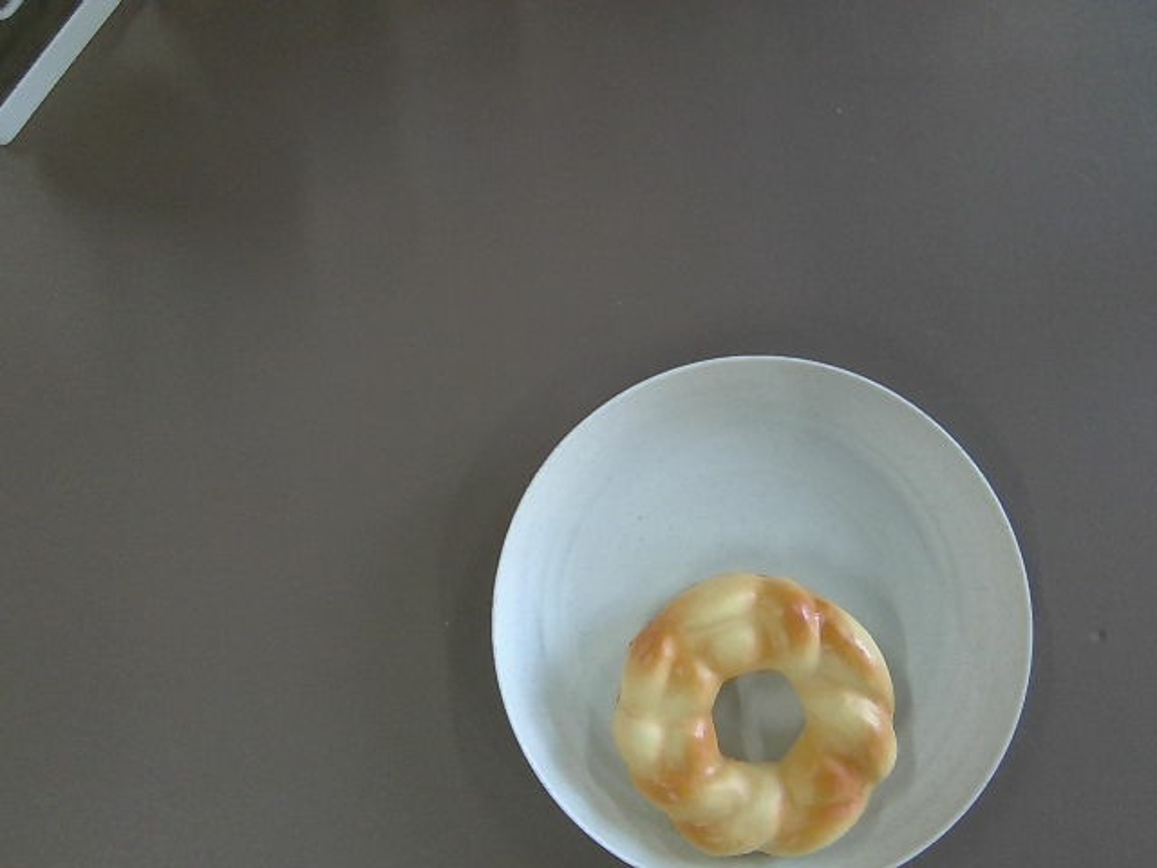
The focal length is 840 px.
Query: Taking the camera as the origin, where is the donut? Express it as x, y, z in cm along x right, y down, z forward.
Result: (5.8, 6.9, 31.2)
